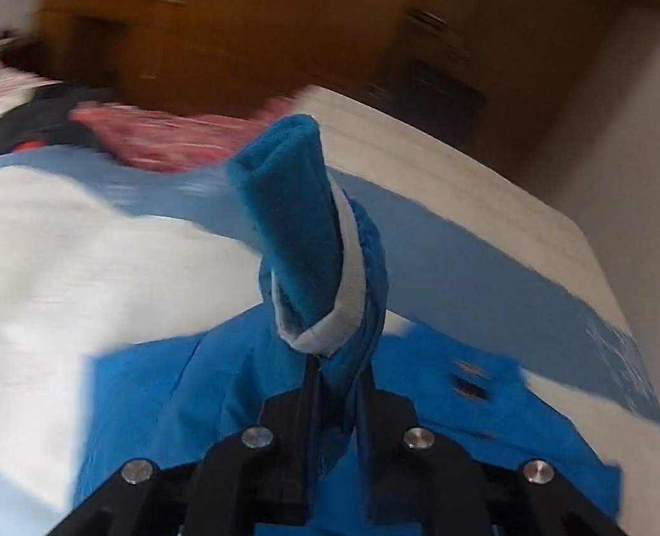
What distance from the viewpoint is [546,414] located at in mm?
452

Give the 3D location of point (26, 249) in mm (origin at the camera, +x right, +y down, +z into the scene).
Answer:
(-355, -22, 348)

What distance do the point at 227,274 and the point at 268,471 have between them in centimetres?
38.5

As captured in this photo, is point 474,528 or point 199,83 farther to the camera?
point 199,83

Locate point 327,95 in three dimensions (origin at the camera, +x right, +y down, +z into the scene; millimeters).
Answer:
(-9, -510, 1066)

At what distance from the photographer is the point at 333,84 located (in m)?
1.86

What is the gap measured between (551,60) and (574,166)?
789 millimetres

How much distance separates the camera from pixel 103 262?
0.39m

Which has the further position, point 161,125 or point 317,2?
point 317,2

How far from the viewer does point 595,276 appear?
95.7 cm

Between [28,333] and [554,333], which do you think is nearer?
[28,333]

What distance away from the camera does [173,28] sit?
5.430 feet

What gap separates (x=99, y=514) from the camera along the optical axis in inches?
2.12

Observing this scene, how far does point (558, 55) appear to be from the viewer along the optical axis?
2016mm

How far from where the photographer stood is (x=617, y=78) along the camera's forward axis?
1724 millimetres

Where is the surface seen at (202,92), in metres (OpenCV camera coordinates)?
(-0.716, -0.980, 1.922)

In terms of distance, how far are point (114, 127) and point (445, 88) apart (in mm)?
1489

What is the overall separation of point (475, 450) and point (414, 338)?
159 mm

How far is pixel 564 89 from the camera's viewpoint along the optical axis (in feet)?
7.10

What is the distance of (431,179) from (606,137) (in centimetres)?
170.9

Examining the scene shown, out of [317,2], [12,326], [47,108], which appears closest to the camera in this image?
[12,326]

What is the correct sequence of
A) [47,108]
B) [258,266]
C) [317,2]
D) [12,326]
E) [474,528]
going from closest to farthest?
1. [474,528]
2. [12,326]
3. [258,266]
4. [47,108]
5. [317,2]

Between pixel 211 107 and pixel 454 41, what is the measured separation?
1.50m
